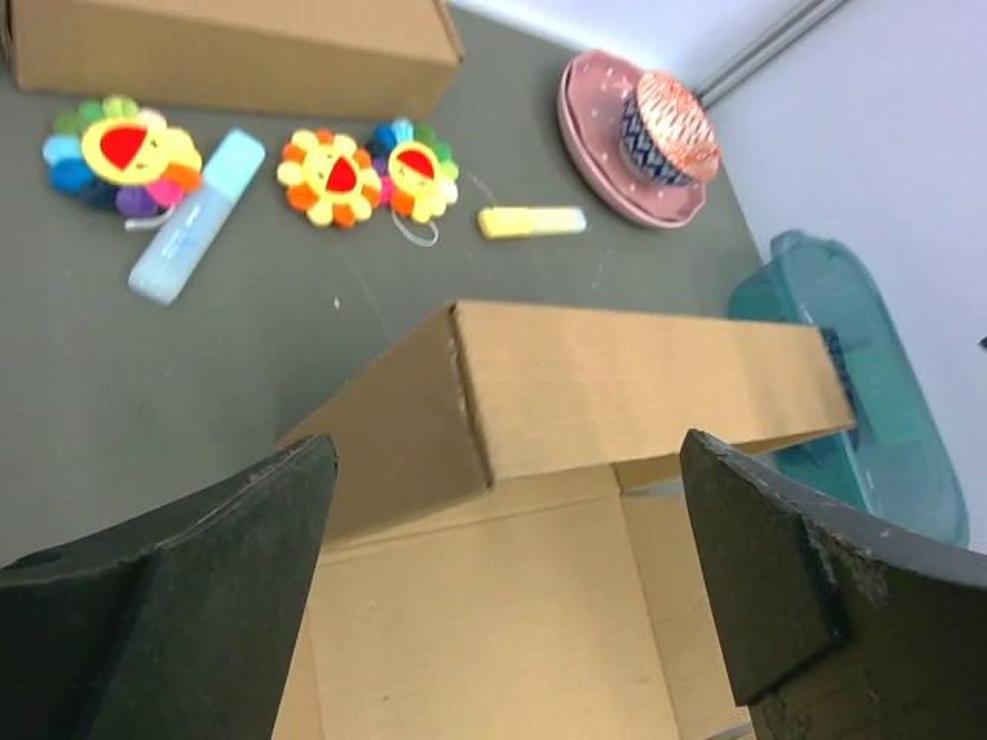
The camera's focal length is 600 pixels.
Input: Swiping the rainbow flower toy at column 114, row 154 toward the gripper: right or left, from the camera's view?
Output: right
Input: To centre the paper box at column 320, row 57 in view, should the wrist camera pan right or left?
Output: left
